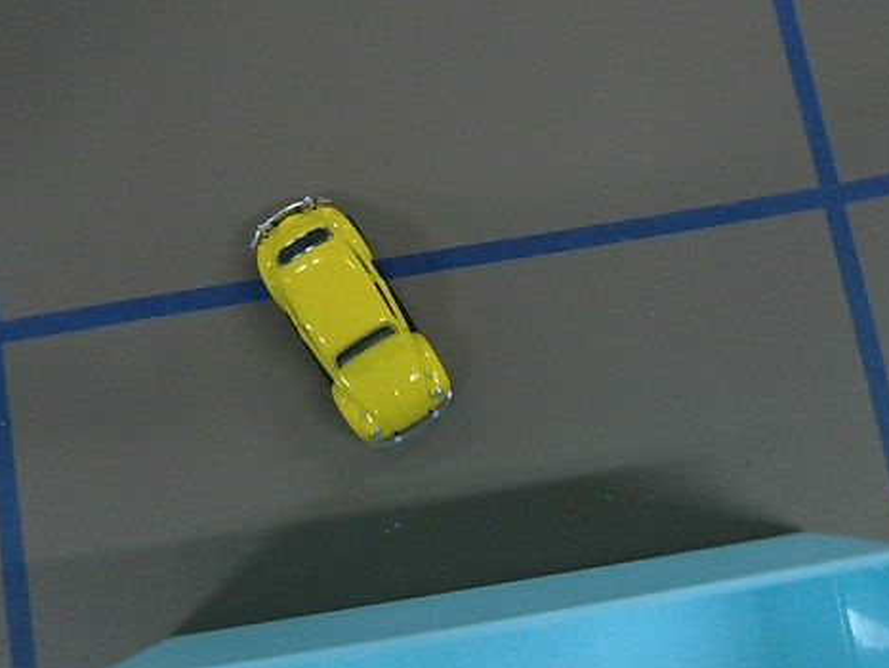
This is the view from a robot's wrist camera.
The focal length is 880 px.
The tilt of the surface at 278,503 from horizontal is 0°.
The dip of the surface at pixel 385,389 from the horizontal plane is 20°.
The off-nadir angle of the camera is 4°.
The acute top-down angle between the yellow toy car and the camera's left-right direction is 59°.
